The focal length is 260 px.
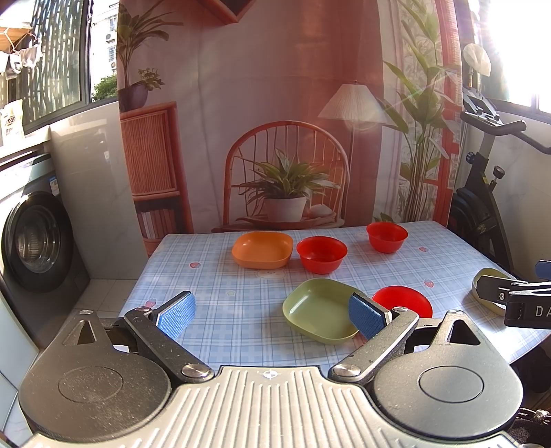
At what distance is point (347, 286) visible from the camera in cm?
47.4

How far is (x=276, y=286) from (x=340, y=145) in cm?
49.6

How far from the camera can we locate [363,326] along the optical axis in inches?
4.47

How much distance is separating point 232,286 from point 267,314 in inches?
4.43

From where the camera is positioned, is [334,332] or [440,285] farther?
[440,285]

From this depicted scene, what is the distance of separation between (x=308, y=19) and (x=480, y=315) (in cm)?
89.0

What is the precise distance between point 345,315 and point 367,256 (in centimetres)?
22.9

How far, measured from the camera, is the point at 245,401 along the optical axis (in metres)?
0.05

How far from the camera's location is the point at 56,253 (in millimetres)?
978

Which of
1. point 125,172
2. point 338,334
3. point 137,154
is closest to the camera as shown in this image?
point 338,334

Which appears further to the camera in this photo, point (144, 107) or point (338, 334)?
point (144, 107)

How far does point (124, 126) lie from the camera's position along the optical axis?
669 mm

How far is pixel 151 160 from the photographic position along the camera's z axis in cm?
72.7

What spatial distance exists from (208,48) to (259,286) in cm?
66.9

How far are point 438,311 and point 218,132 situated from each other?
2.408ft

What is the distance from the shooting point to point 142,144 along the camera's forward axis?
702 millimetres

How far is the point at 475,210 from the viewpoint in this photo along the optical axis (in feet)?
2.69

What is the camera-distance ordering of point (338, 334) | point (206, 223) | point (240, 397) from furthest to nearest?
point (206, 223) → point (338, 334) → point (240, 397)

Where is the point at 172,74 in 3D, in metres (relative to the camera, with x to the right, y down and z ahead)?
(-0.290, -0.468, 0.616)

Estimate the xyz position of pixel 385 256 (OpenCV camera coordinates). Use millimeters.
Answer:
(293, 60, 608)

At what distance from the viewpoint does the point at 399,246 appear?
23.52 inches

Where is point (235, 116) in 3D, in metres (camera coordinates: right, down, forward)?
(-0.103, -0.343, 0.698)
